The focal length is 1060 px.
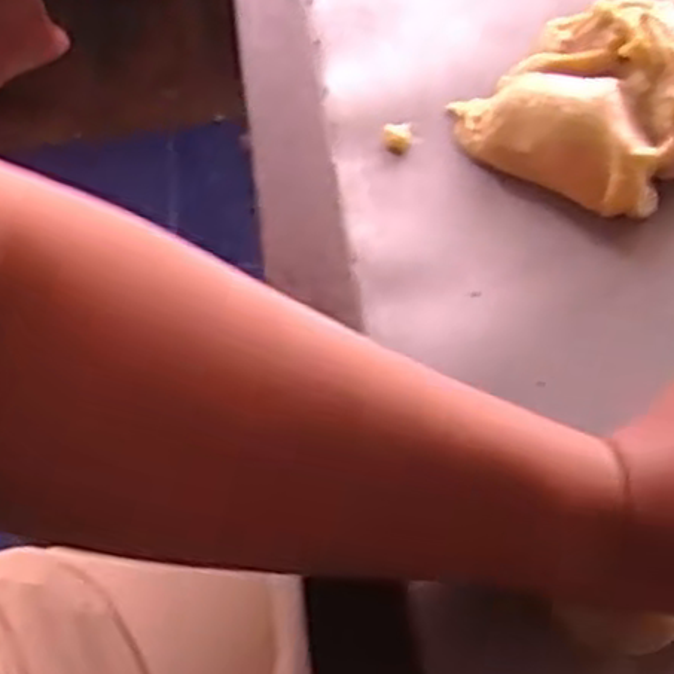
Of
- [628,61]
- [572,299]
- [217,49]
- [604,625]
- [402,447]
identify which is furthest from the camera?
[217,49]

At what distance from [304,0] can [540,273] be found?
230 millimetres

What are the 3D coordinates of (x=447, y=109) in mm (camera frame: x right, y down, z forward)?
(54, -112, 515)

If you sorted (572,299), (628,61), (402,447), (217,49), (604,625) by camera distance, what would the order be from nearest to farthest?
(402,447), (604,625), (572,299), (628,61), (217,49)

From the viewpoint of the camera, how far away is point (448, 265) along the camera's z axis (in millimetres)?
452

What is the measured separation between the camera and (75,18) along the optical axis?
6.101 feet

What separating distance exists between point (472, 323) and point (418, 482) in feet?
0.454

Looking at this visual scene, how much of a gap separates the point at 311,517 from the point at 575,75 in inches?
10.86

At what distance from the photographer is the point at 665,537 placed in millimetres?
302

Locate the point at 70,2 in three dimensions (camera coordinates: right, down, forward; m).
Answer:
(-0.461, -0.582, 1.845)

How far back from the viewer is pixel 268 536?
1.044 ft

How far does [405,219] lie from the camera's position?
473 millimetres

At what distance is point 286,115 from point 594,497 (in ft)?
0.905

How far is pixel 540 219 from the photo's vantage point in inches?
18.43

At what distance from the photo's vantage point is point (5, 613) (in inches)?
17.96

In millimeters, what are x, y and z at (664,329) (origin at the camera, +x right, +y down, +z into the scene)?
(131, -3, 416)

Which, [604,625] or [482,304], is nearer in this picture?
[604,625]

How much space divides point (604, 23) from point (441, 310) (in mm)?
172

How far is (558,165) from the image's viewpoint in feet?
1.515

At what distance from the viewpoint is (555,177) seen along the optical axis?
0.467 meters

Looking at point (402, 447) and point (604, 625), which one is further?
point (604, 625)

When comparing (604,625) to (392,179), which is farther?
(392,179)
